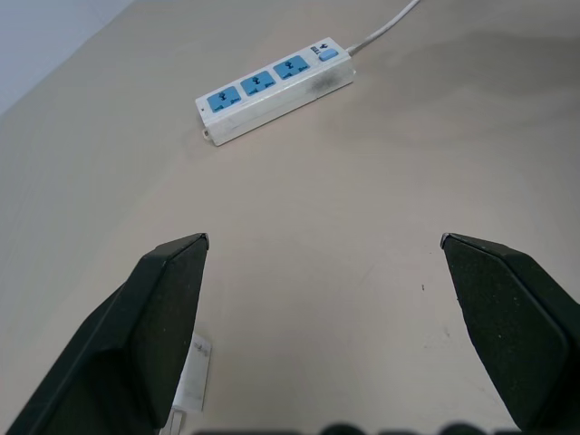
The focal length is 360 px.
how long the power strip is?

6.7 in

